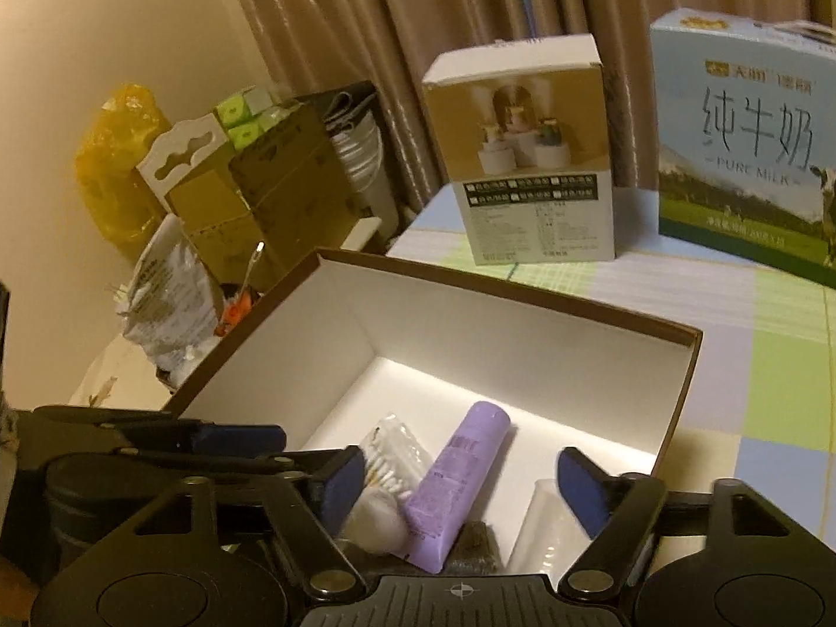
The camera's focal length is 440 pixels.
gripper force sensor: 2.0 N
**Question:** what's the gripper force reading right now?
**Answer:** 2.0 N

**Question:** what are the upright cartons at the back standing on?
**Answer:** a table with a checked cloth

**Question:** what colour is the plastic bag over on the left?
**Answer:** yellow

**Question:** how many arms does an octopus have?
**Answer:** eight

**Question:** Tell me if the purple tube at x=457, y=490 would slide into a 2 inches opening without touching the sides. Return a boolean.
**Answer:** True

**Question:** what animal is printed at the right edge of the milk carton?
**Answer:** cow

